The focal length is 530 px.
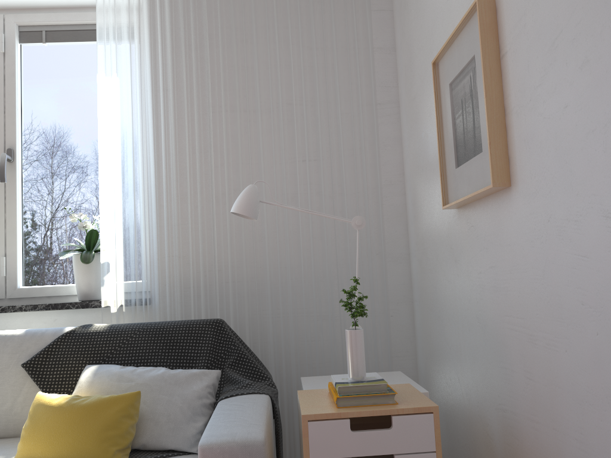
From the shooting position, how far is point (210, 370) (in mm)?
1868

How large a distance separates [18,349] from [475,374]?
168 cm

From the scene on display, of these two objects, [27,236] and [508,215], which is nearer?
[508,215]

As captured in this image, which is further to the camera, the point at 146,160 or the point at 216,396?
the point at 146,160

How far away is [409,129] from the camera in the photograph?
94.0 inches

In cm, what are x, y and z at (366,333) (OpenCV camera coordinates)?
(27, 43, 238)

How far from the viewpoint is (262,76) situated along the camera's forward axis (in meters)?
2.44

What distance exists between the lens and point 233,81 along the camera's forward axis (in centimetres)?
243

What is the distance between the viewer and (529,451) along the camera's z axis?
4.46 feet

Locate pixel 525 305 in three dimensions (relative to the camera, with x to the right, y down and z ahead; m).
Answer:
(0.56, 0.17, 1.34)

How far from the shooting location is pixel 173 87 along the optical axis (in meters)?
2.44

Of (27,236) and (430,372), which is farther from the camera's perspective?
(27,236)

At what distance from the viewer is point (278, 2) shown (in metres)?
2.50

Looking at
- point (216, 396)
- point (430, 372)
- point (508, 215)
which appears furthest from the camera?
point (430, 372)

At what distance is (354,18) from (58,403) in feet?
6.67

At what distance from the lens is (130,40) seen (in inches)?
95.0

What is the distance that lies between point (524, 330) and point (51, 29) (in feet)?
8.77

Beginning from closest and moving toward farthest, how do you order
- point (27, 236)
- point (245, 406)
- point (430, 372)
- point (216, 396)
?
point (245, 406) → point (216, 396) → point (430, 372) → point (27, 236)

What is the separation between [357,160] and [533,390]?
54.5 inches

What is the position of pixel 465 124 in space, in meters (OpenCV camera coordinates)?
(0.48, -0.34, 1.58)

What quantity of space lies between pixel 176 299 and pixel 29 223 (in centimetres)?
94

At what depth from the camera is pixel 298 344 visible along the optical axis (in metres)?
2.35

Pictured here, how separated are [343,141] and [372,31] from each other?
1.82ft
